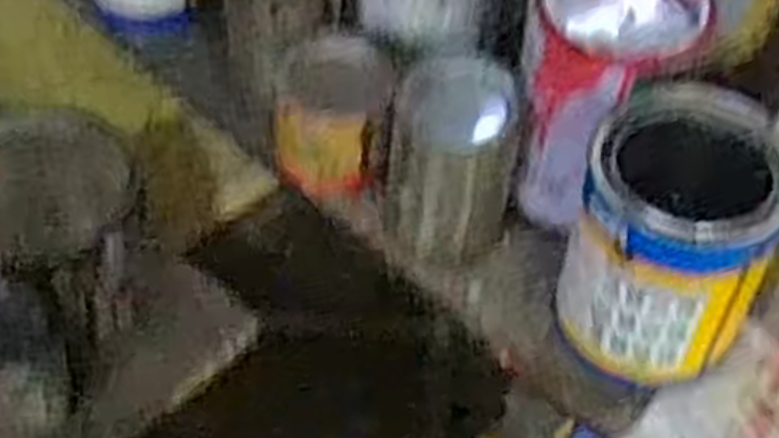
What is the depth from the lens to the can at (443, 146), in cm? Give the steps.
Edge pixels: (464, 53), (439, 265)
True span across the view ≈ 12.4 cm
Apparent span = √((464 - 439)² + (265 - 53)²) = 213 px
Focal length ≈ 1200 px
Distance from the camera = focal length · true span / apparent span = 1200 · 12.4 / 213 = 69.9 cm
